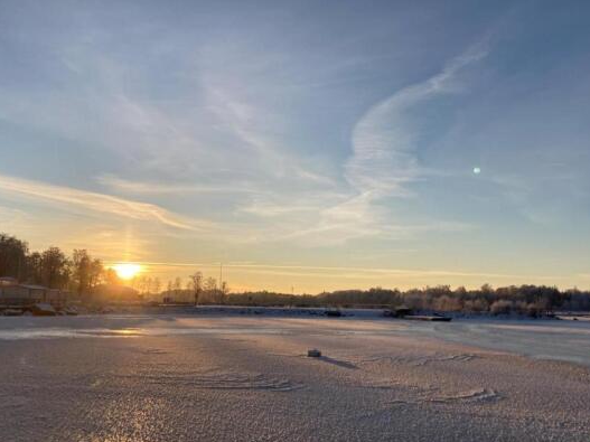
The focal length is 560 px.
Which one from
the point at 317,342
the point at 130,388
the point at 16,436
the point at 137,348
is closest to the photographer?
the point at 16,436

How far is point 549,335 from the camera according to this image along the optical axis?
126ft

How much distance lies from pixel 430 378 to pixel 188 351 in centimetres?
914

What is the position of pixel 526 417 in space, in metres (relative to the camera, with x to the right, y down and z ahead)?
(4.19, 3.57, 10.12)

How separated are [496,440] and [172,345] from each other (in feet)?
54.4

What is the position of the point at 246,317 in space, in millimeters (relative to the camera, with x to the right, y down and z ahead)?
(-5582, 11206, 65299)

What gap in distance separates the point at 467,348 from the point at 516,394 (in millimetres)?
13111

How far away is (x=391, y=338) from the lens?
3135 cm

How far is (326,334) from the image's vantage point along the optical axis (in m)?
34.3

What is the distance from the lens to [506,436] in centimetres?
869

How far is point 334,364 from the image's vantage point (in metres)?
17.6

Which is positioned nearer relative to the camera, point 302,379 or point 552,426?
point 552,426

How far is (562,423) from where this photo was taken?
9772mm

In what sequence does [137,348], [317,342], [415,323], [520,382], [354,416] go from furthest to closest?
1. [415,323]
2. [317,342]
3. [137,348]
4. [520,382]
5. [354,416]

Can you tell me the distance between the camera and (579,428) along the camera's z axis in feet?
31.0

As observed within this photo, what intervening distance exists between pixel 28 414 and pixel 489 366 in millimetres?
13926

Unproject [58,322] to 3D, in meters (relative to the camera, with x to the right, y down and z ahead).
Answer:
(-16.41, 7.10, 39.24)

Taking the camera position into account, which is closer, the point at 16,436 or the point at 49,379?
the point at 16,436

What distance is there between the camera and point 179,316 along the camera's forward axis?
204ft

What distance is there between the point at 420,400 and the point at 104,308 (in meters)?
66.9

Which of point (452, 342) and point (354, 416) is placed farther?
point (452, 342)

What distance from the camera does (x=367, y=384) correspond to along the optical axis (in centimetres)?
1359

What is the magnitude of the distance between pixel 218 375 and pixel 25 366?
17.7 ft
